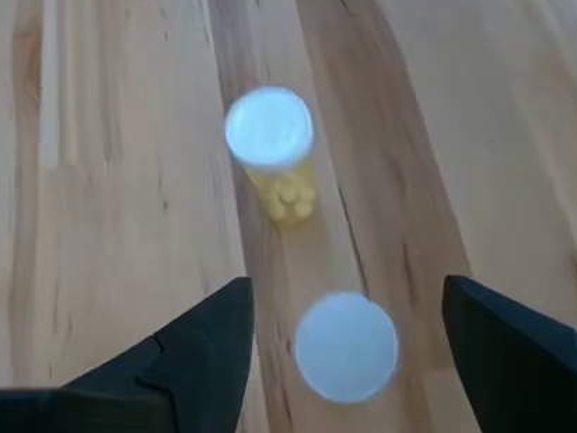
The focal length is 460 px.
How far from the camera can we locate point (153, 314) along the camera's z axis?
0.183 metres

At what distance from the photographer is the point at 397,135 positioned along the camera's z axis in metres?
0.198

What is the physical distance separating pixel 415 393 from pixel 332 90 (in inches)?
5.25

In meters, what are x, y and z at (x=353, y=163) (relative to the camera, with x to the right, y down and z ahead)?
(0.028, -0.023, 0.195)

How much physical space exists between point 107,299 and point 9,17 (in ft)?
0.551

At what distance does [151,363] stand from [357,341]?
0.198 feet

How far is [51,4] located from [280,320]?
0.208 m

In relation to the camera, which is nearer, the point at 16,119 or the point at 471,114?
the point at 471,114

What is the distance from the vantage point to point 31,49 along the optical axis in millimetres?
237

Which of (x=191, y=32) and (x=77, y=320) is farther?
(x=191, y=32)

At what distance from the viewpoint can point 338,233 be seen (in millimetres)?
185

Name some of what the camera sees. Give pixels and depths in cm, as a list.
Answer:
- yellow white-capped bottle (273, 140): 13.4 cm

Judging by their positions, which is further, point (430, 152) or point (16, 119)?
point (16, 119)

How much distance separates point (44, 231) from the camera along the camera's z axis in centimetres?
20.1

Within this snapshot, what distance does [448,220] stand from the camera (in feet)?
0.597

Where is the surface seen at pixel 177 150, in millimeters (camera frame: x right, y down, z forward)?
(-50, -30, 207)

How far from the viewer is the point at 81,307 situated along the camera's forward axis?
0.614ft

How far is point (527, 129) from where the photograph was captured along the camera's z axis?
19.1cm
